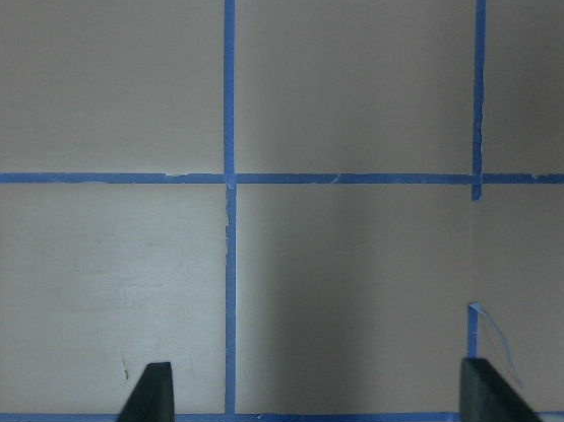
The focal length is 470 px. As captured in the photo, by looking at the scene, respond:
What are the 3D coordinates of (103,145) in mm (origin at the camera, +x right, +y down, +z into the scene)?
(-175, -64, 458)

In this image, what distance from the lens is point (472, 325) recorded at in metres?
0.47

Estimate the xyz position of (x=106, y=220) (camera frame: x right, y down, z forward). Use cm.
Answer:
(-17.3, 0.9, 46.2)

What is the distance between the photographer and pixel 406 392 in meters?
0.48

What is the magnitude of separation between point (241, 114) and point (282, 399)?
0.941 feet

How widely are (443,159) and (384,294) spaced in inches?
5.73

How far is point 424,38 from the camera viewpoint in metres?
0.46

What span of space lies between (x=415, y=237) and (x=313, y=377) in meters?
0.17

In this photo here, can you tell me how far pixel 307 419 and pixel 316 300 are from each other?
0.12 meters

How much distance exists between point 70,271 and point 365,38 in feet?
1.21

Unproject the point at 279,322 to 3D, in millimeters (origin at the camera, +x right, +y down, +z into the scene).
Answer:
(-2, 111, 471)

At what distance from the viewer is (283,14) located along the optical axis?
1.488ft

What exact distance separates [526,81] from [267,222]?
0.950ft

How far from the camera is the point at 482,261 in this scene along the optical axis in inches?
18.55

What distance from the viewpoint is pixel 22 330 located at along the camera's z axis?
0.47 m

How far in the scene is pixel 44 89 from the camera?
45.3cm

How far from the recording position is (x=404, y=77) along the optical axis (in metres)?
0.46

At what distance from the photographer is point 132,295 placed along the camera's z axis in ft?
1.53
